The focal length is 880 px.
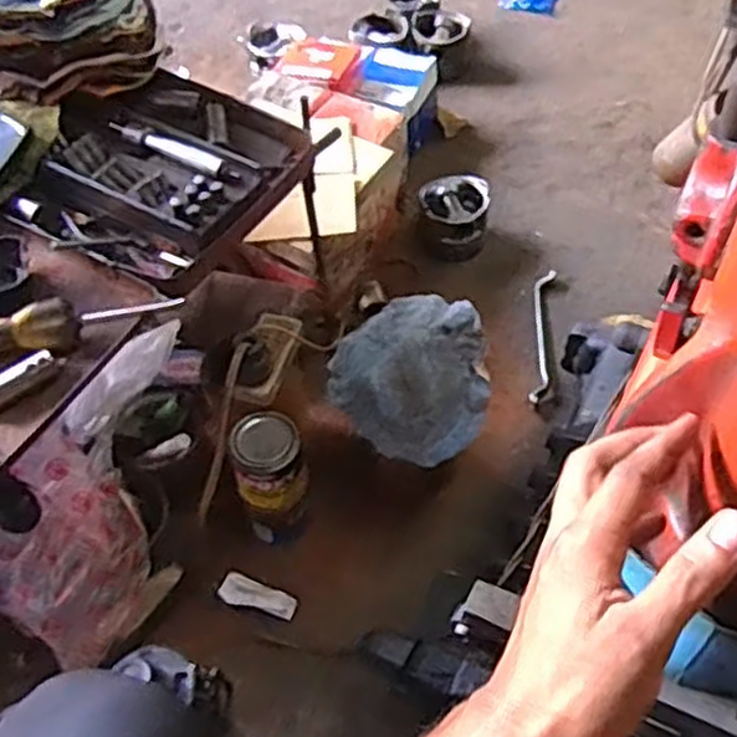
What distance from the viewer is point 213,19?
157.1cm

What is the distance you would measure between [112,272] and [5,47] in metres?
0.220

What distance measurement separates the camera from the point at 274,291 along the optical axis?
109.3 centimetres

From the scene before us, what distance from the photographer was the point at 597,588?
1.124 feet

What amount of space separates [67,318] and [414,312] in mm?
334

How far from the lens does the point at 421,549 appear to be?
96.8 cm

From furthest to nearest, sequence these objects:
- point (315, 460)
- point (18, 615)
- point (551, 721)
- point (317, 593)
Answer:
point (315, 460), point (317, 593), point (18, 615), point (551, 721)

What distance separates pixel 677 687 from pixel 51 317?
0.503 m

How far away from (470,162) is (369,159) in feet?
1.012

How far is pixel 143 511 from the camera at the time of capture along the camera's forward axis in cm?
90.1

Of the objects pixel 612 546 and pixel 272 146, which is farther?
pixel 272 146

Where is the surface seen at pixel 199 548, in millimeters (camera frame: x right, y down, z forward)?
(-173, 186, 919)

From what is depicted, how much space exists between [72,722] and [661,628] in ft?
0.943

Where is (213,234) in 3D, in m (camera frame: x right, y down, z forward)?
(-0.123, -0.108, 0.713)

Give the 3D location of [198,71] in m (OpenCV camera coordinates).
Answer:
(-0.280, -0.493, 1.477)

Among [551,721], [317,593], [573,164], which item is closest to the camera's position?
[551,721]

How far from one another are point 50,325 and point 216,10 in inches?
43.42

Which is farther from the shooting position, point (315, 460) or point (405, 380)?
point (315, 460)

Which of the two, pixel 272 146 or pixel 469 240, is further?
pixel 469 240

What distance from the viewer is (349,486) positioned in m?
1.010

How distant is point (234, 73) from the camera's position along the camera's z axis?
149.8 cm

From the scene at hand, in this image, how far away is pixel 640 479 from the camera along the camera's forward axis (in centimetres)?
37.4

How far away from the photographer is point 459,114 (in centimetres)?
139.1
